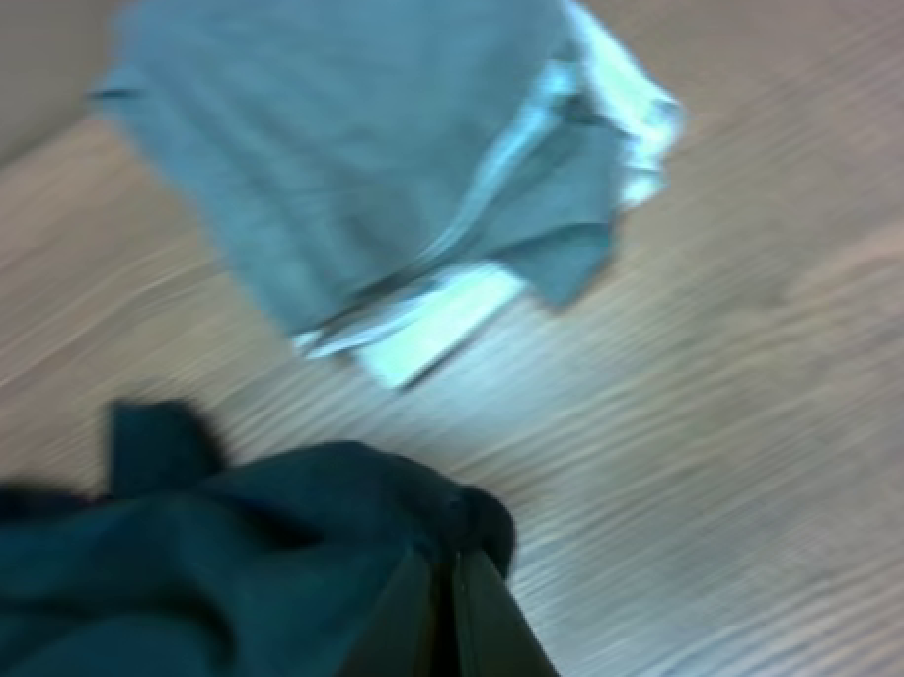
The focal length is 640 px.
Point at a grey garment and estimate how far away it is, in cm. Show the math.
Position in the image: (316, 105)
Endpoints: (156, 163), (618, 163)
Size in the image = 618 − 156 = 462 px
Real size ≈ 28.2 cm
Distance = focal length × real size / size in the image = 640 × 28.2 / 462 = 39.1 cm
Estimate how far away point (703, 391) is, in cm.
40.9
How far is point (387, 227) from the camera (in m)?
0.363
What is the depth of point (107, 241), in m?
0.485
